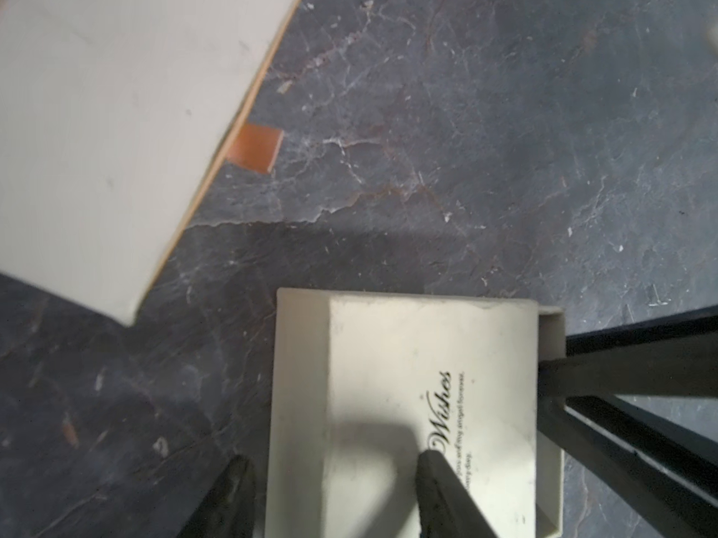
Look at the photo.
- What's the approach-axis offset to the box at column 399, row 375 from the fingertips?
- 10 millimeters
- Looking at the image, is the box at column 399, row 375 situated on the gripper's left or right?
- right
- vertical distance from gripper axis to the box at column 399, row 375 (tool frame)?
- 23 millimeters up
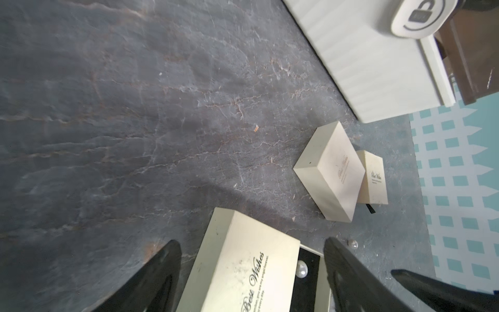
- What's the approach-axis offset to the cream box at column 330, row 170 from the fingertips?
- 117 millimeters
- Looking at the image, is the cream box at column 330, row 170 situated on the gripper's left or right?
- right
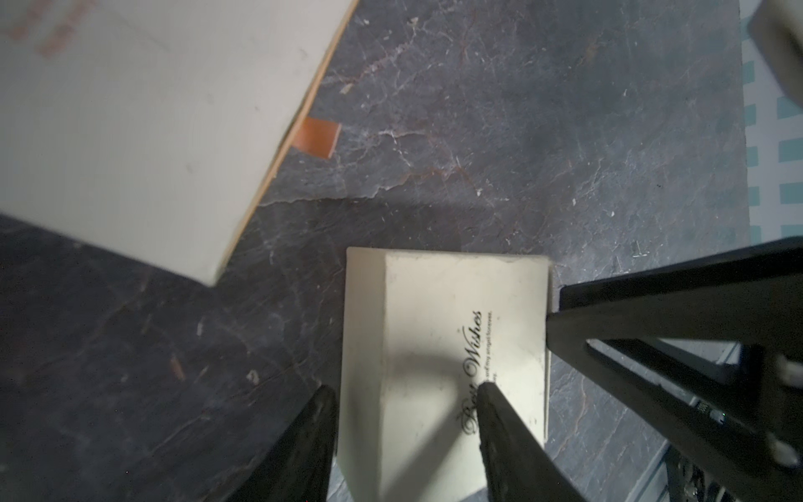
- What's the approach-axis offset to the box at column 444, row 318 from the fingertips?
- 10 millimeters
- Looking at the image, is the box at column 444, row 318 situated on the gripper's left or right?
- right
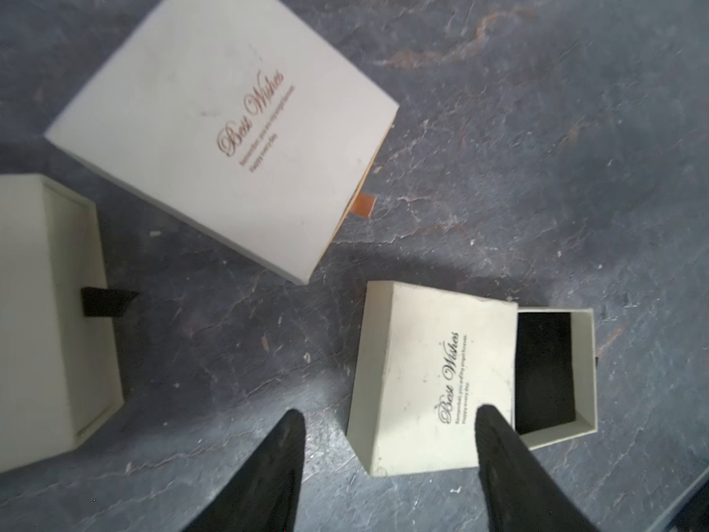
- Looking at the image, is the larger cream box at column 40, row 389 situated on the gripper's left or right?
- left
